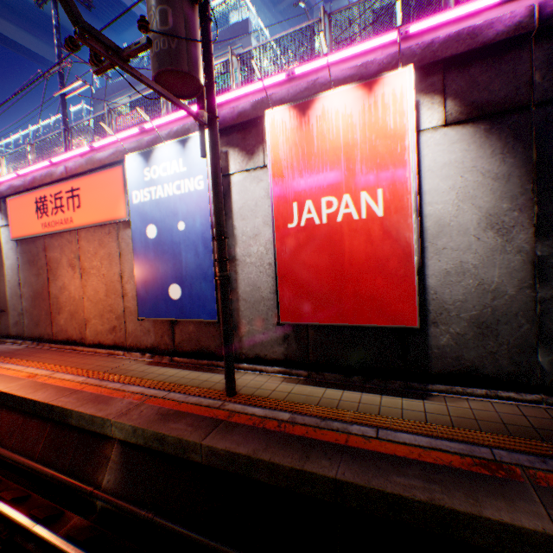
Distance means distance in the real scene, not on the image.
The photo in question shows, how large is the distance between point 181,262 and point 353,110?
16.1 ft

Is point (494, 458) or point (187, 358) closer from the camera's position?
point (494, 458)

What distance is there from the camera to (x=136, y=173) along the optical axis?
285 inches

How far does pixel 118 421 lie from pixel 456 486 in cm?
511

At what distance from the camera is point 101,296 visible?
30.0 feet

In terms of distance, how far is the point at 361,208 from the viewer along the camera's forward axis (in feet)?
16.4

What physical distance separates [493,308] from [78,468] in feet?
26.3

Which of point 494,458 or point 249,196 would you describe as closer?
point 494,458

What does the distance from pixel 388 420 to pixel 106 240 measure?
9195mm

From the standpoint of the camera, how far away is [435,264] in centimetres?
517

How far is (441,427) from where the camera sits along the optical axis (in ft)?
13.4

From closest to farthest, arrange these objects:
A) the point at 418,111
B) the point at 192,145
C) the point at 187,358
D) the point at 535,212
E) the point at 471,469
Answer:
1. the point at 471,469
2. the point at 535,212
3. the point at 418,111
4. the point at 192,145
5. the point at 187,358

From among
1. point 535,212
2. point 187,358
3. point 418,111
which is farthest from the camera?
point 187,358

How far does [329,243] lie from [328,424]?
311 centimetres

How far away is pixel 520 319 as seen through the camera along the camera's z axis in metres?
4.69

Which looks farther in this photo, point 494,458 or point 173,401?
point 173,401

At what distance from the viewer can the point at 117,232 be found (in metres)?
8.68

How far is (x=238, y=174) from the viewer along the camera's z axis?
266 inches

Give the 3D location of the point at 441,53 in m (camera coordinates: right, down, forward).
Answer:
(2.84, -3.83, 4.75)

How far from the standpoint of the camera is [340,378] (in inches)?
231

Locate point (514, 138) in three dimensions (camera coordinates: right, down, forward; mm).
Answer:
(3935, -2278, 4570)

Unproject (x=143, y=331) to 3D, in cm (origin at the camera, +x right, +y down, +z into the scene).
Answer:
(-404, 167, 842)

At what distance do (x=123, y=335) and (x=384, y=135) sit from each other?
901 centimetres
